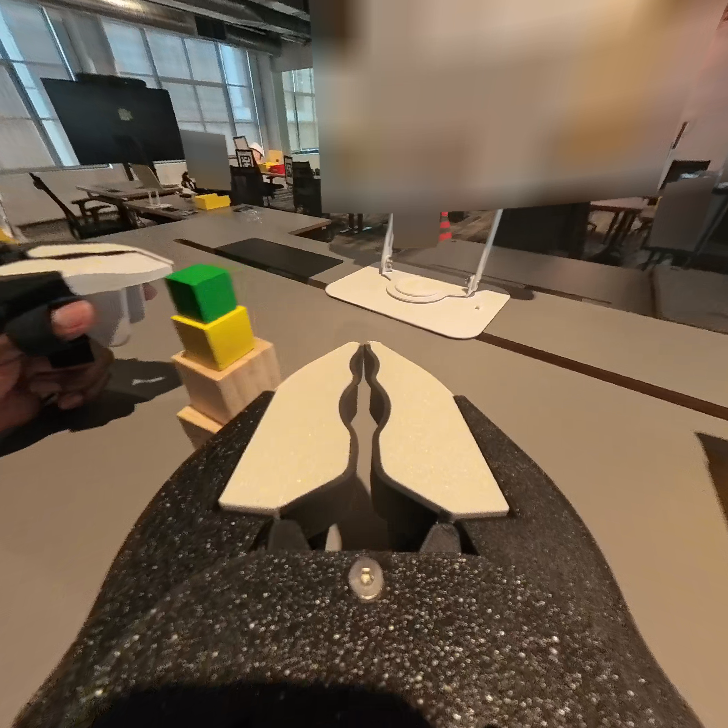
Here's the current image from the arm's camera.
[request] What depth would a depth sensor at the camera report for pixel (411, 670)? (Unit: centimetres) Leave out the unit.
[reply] 4
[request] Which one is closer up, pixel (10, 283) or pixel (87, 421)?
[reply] pixel (10, 283)
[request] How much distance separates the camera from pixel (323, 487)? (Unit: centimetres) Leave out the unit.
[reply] 7
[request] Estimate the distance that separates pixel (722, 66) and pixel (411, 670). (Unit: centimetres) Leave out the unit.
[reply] 768
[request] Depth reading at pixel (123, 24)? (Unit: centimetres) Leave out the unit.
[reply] 472
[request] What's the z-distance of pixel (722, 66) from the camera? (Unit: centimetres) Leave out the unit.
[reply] 421
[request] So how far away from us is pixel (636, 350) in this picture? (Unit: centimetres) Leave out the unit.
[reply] 32
